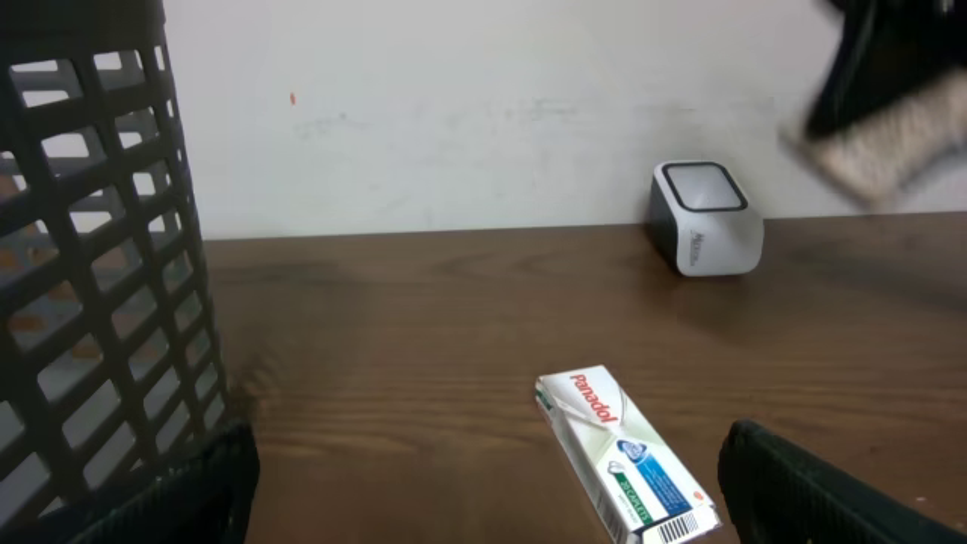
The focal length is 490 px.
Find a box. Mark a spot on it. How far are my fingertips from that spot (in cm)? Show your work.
Where the fingertips would meet: pixel (482, 446), depth ≈ 9.5 cm
Box: pixel (650, 499), depth ≈ 25.3 cm
Ahead = object depth - fingertip depth = 25.3 - 9.5 = 15.8 cm
Right of the fingertips ≈ 8.5 cm
Down from the fingertips ≈ 8.3 cm
Total distance = sqrt(ahead^2 + right^2 + down^2) = sqrt(15.8^2 + 8.5^2 + 8.3^2) = 19.8 cm
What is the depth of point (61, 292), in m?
0.18
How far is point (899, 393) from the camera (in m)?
0.35
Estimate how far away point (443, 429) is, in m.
0.34
